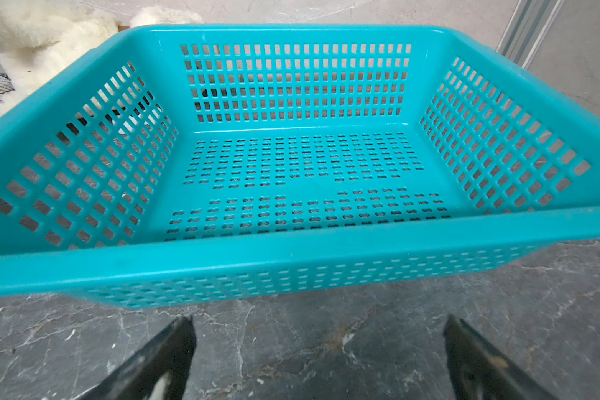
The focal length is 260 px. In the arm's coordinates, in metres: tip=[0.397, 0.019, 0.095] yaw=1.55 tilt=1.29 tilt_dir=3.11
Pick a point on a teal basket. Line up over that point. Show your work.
Teal basket: pixel (278, 159)
Where the gripper would land: (318, 386)
Offset right in the picture ≈ -0.046 m
Offset up in the picture ≈ 0.180 m
Picture right, in the arm's axes = (cos(yaw), sin(yaw)) = (cos(1.55), sin(1.55)) = (0.021, 1.000)
Picture up, in the arm's axes = (-sin(yaw), cos(yaw)) = (-1.000, 0.021)
Move = offset right × picture right + offset up × picture up = -0.046 × (0.021, 1.000) + 0.180 × (-1.000, 0.021) = (-0.181, -0.042) m
New position = tip + move = (0.397, 0.019) + (-0.181, -0.042) = (0.216, -0.023) m
Length of the move = √((-0.181)² + (-0.042)²) = 0.186 m
Lined up to begin with (within 0.02 m)? 0.186 ≥ 0.02, so no
